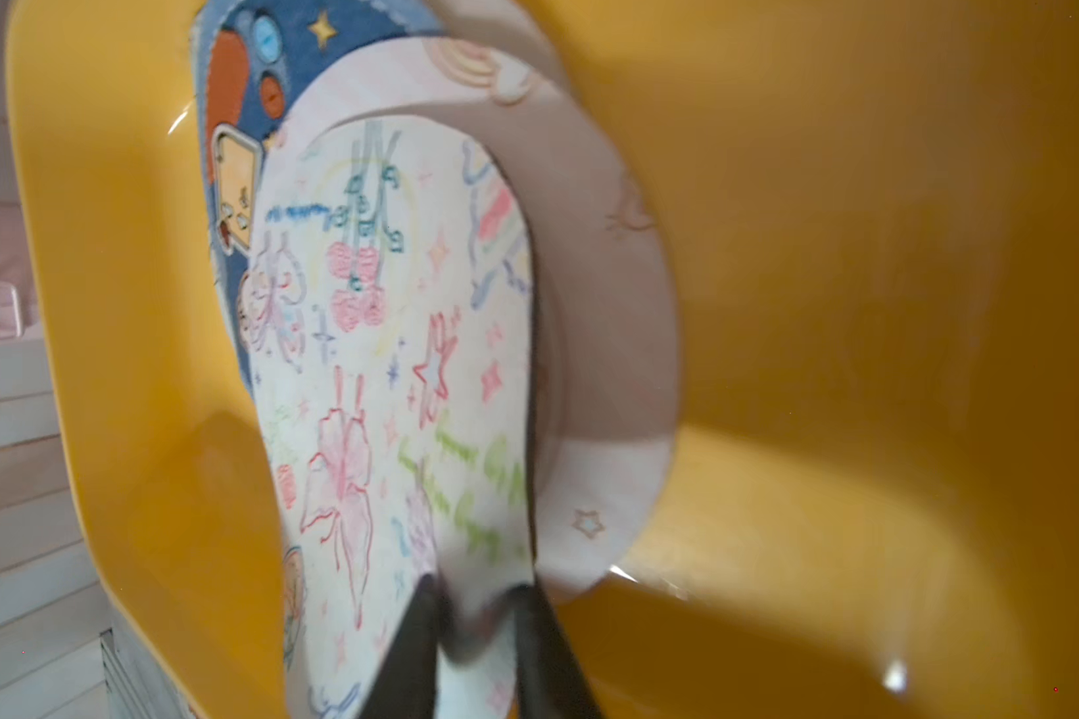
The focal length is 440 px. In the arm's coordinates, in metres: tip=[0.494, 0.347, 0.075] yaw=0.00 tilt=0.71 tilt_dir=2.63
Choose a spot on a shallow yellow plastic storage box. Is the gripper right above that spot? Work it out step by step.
Shallow yellow plastic storage box: pixel (868, 123)
Going straight down, the gripper lands at: (486, 599)
Error right in the image ~ 0.057 m
Error up in the image ~ 0.092 m
Image right, in the arm's axes = (cos(yaw), sin(yaw)) = (cos(0.00), sin(0.00)) = (1.000, 0.000)
Image up, in the arm's axes = (-sin(yaw), cos(yaw)) = (0.000, 1.000)
Move = error right * image right + error up * image up = 0.057 * (1.000, 0.000) + 0.092 * (0.000, 1.000) = (0.057, 0.092) m
New position = tip + move = (0.494, 0.347) + (0.057, 0.092) = (0.551, 0.439) m
Length of the move = sqrt(0.057**2 + 0.092**2) = 0.108 m
Lined up (within 0.02 m)? 0.108 >= 0.02, so no
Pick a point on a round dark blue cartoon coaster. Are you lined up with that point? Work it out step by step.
Round dark blue cartoon coaster: pixel (289, 14)
Going straight down, the gripper lands at: (486, 599)
Error right in the image ~ -0.091 m
Error up in the image ~ 0.142 m
Image right, in the arm's axes = (cos(yaw), sin(yaw)) = (cos(0.00), sin(0.00)) = (1.000, 0.000)
Image up, in the arm's axes = (-sin(yaw), cos(yaw)) = (0.000, 1.000)
Move = error right * image right + error up * image up = -0.091 * (1.000, 0.000) + 0.142 * (0.000, 1.000) = (-0.091, 0.142) m
New position = tip + move = (0.494, 0.347) + (-0.091, 0.142) = (0.403, 0.489) m
Length of the move = sqrt((-0.091)**2 + 0.142**2) = 0.169 m
Lined up (within 0.02 m)? 0.169 >= 0.02, so no
